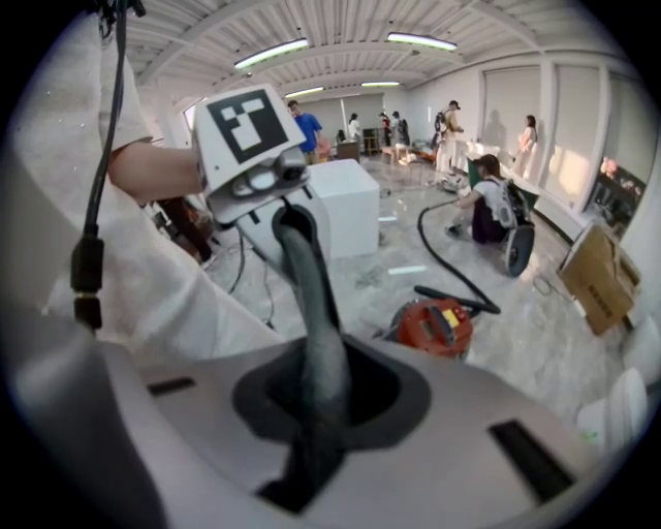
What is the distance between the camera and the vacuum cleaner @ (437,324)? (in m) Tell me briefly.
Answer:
Somewhere near 0.42 metres.
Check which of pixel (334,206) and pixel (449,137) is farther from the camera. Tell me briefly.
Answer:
I think pixel (449,137).
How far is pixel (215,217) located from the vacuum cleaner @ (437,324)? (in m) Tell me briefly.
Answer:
Approximately 0.58 metres.
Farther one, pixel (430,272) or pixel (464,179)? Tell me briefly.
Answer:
Pixel (464,179) is further.
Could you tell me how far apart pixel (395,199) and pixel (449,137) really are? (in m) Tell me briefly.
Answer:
Somewhere around 2.94 metres.
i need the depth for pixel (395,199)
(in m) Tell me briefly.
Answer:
Close to 2.11 metres.
